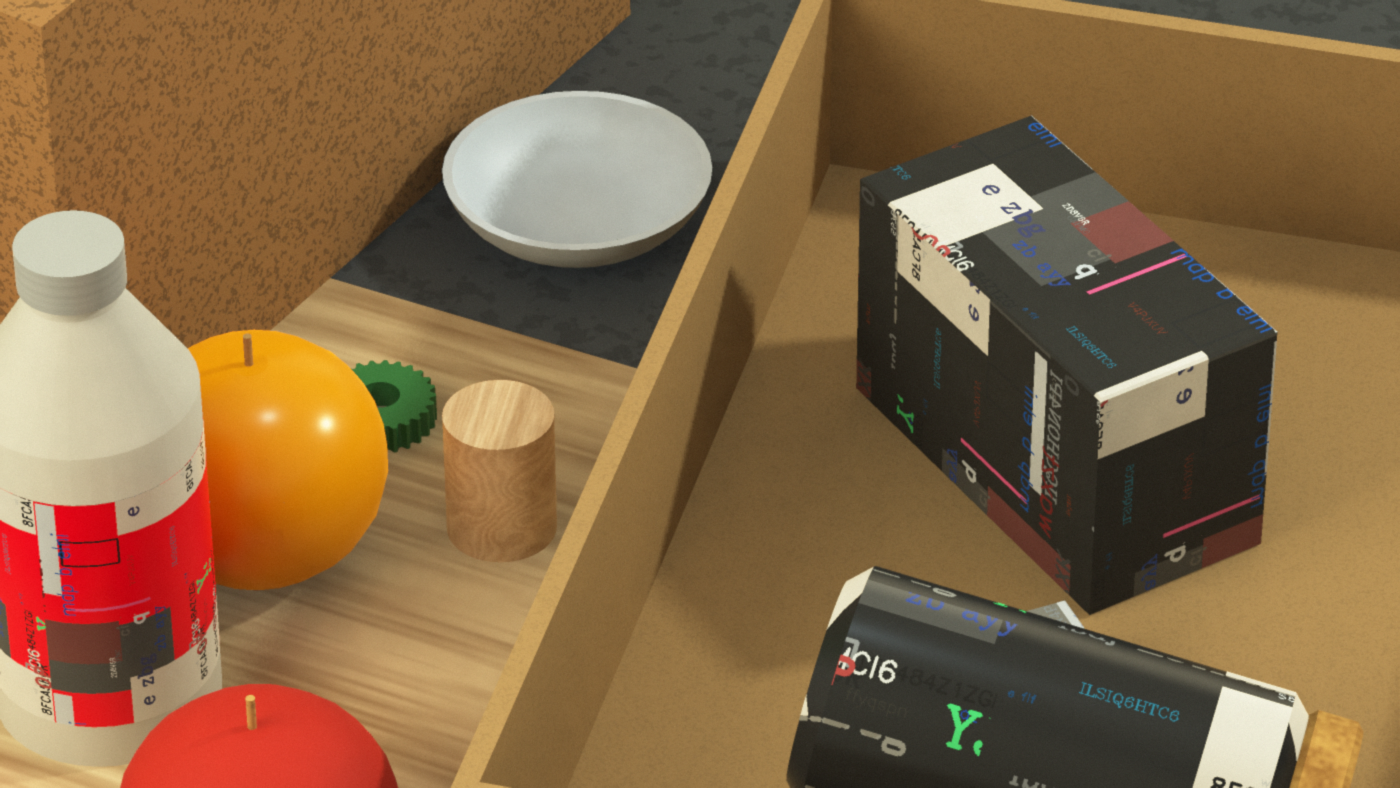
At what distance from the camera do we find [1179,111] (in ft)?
5.759

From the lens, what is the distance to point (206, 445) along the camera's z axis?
5.243 feet

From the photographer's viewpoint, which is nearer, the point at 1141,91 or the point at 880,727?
the point at 880,727

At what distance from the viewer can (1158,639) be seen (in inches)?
63.78

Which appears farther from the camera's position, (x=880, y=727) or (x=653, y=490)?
(x=653, y=490)

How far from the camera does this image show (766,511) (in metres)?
1.666

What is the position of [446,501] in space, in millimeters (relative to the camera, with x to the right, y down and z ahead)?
(-75, 32, 1655)

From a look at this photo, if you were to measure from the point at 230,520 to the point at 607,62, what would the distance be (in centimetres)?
31.3

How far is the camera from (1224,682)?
147.7 centimetres

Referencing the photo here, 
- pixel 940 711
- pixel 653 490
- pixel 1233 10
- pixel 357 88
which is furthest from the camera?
pixel 1233 10

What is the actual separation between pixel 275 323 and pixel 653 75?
0.180 metres

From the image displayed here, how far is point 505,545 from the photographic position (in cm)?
164.9

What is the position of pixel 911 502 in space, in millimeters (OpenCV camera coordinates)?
(63, 32, 1669)

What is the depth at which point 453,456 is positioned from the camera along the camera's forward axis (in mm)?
1636

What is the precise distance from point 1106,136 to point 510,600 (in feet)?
0.873

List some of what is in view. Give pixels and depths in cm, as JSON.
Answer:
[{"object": "bowl", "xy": [577, 177], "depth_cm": 179.9}, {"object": "box", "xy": [1064, 362], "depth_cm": 159.1}]

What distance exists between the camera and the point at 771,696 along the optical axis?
1.601m

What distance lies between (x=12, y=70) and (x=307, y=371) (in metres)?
0.121
